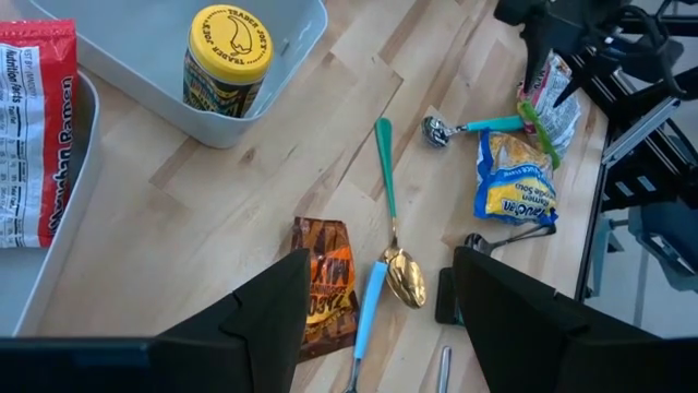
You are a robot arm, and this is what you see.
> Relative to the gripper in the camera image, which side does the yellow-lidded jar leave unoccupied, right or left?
right
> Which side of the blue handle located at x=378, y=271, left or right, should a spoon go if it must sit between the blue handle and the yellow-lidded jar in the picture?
left
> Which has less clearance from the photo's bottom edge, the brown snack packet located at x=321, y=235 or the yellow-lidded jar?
the brown snack packet
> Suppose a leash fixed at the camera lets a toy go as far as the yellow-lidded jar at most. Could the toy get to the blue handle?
no
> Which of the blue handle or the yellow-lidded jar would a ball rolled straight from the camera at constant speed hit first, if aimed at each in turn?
the yellow-lidded jar
